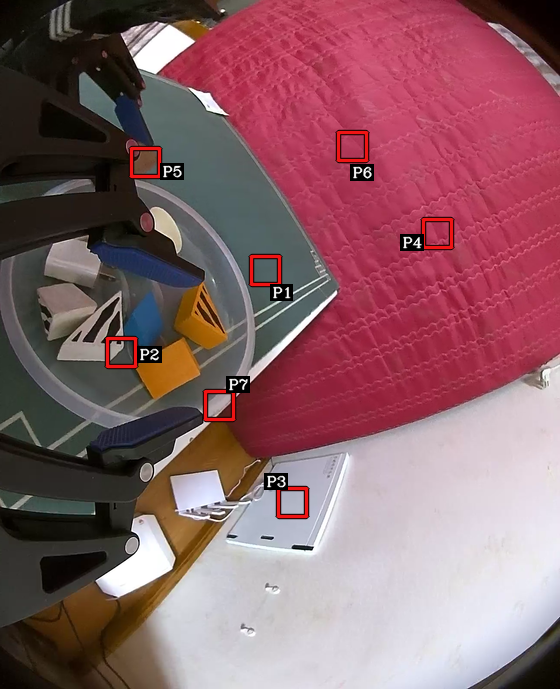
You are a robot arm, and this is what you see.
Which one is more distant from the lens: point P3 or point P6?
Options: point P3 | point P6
point P3
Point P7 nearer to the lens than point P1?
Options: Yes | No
Yes
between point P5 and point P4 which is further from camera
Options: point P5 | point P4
point P4
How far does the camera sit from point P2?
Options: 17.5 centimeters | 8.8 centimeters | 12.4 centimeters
17.5 centimeters
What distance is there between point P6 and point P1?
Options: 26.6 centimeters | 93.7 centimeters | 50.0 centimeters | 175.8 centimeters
50.0 centimeters
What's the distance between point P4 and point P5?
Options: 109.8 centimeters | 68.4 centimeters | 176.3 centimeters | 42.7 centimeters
68.4 centimeters
